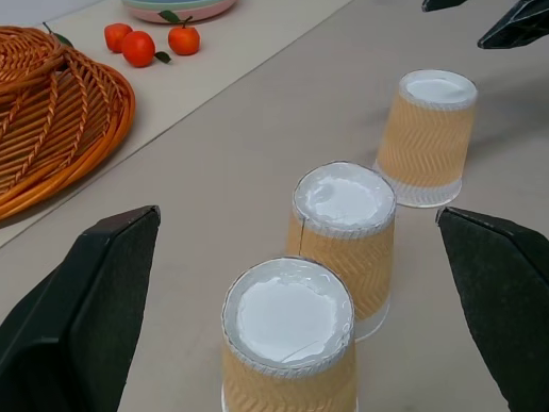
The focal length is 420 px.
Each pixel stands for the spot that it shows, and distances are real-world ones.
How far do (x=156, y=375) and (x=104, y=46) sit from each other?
477 mm

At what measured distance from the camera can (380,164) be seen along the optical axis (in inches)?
12.94

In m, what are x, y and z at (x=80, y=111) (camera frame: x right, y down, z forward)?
(-0.165, -0.081, 0.347)

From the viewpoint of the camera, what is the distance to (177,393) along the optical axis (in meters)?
0.221

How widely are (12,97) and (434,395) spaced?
0.348 metres

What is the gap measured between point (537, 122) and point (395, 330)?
271mm

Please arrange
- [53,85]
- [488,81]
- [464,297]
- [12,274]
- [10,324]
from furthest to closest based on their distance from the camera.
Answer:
[488,81] > [53,85] > [12,274] > [464,297] > [10,324]

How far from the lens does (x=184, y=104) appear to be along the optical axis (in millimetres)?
437

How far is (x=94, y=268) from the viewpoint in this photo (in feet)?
0.224

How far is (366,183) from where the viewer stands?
220 mm

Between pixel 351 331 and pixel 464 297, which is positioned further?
pixel 351 331

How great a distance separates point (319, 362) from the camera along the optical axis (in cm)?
15.2

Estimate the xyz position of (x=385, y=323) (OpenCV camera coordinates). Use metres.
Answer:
(0.065, 0.068, 0.249)

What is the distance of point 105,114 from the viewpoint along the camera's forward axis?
0.371 metres

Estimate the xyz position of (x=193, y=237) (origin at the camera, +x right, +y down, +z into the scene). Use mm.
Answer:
(-59, 22, 301)

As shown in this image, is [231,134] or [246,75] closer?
[231,134]

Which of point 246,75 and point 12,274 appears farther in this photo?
point 246,75

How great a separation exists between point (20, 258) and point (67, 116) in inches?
4.78

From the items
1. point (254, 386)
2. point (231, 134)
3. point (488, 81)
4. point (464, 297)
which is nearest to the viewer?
point (464, 297)

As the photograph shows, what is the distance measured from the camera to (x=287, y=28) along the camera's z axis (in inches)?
22.96

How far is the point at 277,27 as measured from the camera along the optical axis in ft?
1.929

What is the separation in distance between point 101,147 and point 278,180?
150 millimetres

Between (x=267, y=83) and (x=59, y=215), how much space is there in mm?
261
